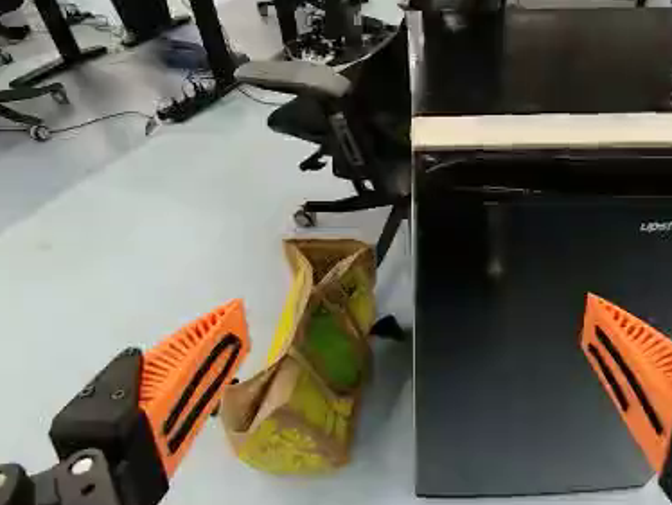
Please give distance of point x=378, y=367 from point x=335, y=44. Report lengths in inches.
Just about 72.9in.
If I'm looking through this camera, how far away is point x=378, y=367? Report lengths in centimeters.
108.1cm.
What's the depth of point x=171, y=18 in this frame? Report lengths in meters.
Looks like 3.307m.
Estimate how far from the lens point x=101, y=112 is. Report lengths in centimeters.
I'd say 232.0cm.
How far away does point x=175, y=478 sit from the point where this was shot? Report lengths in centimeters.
It's roughly 98.7cm from the lens.
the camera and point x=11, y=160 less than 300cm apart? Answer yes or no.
Yes
